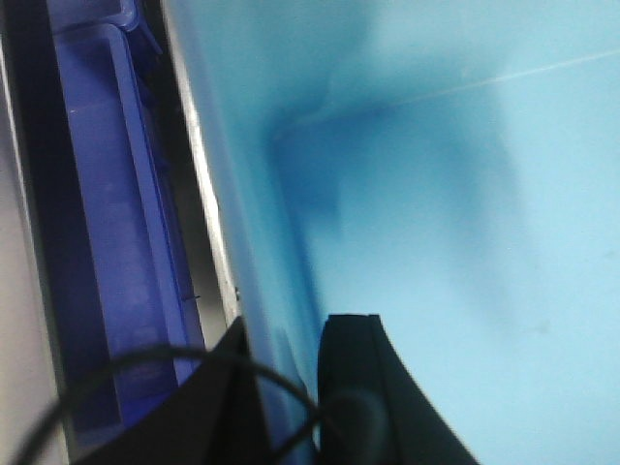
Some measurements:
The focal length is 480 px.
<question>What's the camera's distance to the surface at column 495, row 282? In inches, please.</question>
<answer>Somewhere near 8.0 in.</answer>
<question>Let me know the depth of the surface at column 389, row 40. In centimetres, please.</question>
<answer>I'd estimate 16.7 cm.</answer>
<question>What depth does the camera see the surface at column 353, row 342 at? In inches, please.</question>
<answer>3.9 in from the camera.</answer>
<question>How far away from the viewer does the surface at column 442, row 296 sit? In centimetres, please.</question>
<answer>Depth: 20.7 cm.</answer>
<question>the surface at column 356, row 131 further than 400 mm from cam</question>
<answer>no</answer>
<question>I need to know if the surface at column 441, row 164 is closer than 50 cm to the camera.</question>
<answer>yes</answer>
